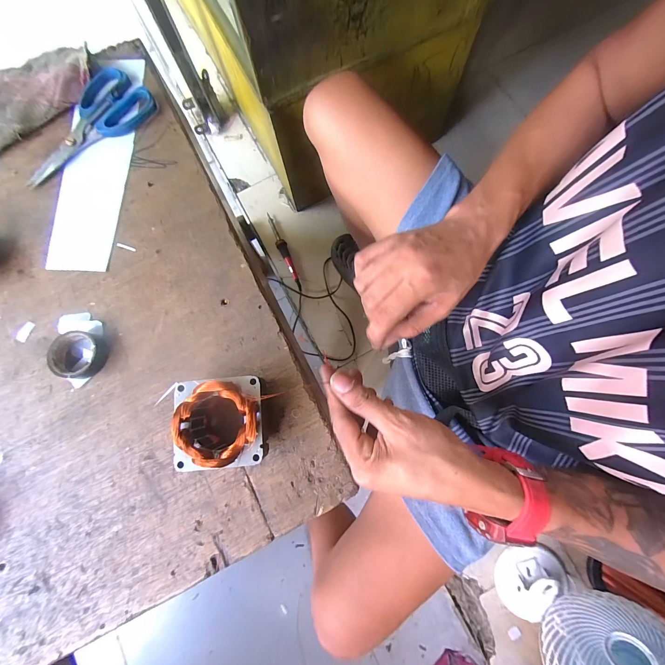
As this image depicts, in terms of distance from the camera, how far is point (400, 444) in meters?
0.22

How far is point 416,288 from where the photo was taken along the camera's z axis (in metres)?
0.24

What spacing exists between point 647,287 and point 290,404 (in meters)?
0.28

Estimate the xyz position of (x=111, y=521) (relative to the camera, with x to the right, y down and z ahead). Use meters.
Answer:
(-0.206, 0.177, 0.281)

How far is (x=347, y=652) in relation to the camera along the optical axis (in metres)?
0.37

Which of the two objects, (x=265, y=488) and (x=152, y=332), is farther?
(x=152, y=332)

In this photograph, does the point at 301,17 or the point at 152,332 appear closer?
the point at 152,332

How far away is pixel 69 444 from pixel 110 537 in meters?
0.10

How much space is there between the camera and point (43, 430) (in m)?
0.30

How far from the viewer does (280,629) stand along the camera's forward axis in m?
0.83

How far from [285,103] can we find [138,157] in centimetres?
32.3

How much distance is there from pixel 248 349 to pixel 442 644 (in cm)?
103.1

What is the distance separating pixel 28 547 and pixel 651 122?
59.1 centimetres

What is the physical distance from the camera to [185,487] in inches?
11.27

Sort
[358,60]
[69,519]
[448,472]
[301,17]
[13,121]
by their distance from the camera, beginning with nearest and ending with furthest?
[448,472], [69,519], [13,121], [301,17], [358,60]

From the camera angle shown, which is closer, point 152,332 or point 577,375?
point 577,375

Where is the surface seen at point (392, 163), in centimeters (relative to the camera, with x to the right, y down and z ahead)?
(7.9, -22.4, 39.9)

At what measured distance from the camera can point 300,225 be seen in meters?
0.88

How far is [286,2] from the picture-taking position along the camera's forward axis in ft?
1.39

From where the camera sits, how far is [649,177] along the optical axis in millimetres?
195

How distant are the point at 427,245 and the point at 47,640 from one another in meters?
0.47

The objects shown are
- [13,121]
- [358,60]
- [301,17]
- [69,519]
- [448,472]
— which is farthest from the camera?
[358,60]

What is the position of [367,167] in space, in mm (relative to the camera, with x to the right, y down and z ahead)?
(47, -222, 405)
